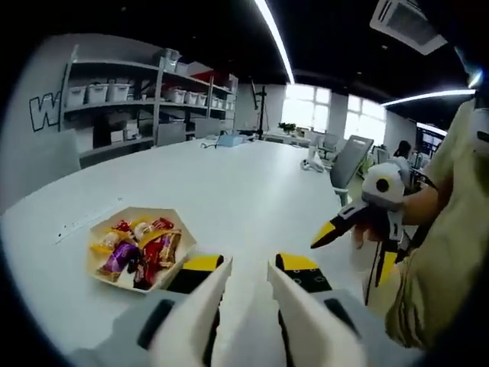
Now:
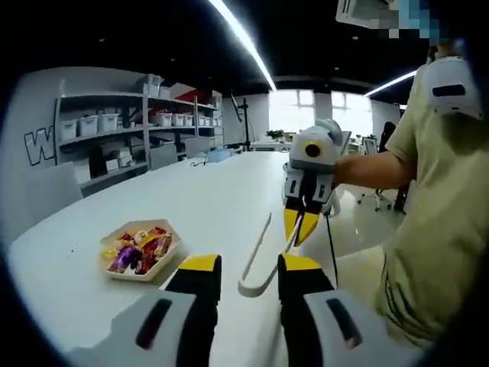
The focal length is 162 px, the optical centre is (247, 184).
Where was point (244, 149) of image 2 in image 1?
[256, 137]
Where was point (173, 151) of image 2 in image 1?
[182, 129]
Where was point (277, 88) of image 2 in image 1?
[296, 81]
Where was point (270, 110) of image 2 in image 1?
[284, 102]
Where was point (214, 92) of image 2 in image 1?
[231, 75]
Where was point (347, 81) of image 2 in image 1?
[369, 88]
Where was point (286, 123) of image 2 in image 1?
[299, 118]
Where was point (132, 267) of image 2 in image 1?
[130, 270]
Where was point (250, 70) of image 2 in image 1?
[272, 59]
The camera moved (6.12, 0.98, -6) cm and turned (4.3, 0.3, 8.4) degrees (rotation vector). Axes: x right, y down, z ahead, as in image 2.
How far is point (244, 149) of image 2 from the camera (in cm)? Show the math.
Match in image 1: (256, 137)
Lens distortion: small
Corrected for the turn = (256, 137) rotated by (-4.3, -0.3, -8.4) degrees = (249, 149)
Shift in x = 249 - 244 = 5 px, too small to triangulate
Depth by eye ≈ 217.6 cm
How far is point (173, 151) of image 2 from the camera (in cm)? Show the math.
Match in image 1: (182, 129)
Lens distortion: too large to triangulate
Depth by eye ≈ 241.8 cm
